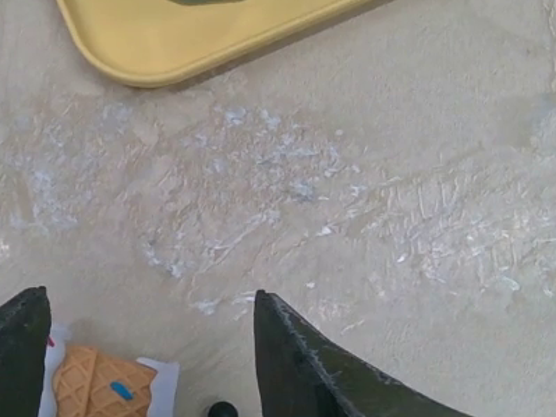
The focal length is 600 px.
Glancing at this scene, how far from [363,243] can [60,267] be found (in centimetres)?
11.8

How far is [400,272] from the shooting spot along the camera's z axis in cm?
23.5

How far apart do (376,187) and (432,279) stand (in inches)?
1.59

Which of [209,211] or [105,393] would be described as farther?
[209,211]

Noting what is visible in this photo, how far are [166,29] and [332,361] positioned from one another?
189mm

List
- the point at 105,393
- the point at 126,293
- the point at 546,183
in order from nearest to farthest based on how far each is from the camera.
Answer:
the point at 105,393 → the point at 126,293 → the point at 546,183

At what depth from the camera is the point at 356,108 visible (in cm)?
25.0

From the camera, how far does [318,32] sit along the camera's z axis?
0.846ft

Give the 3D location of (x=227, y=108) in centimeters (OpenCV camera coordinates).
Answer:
(-2.1, -4.1, 24.7)

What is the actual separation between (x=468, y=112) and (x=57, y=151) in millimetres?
167

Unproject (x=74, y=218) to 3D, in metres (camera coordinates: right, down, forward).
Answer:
(-0.082, 0.004, 0.230)

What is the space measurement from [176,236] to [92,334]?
0.049m

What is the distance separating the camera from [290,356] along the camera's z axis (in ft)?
0.339

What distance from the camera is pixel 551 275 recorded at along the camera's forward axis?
0.239 m

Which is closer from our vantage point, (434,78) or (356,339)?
(356,339)

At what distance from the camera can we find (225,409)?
0.696 ft

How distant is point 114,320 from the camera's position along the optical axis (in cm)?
22.2

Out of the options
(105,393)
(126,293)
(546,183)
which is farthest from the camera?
(546,183)

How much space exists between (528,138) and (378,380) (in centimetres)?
18.4

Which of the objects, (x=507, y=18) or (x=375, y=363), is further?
(x=507, y=18)

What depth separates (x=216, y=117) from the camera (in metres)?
0.245

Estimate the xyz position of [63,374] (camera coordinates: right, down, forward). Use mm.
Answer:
(-69, 54, 185)

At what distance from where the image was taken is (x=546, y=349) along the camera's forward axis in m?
0.232
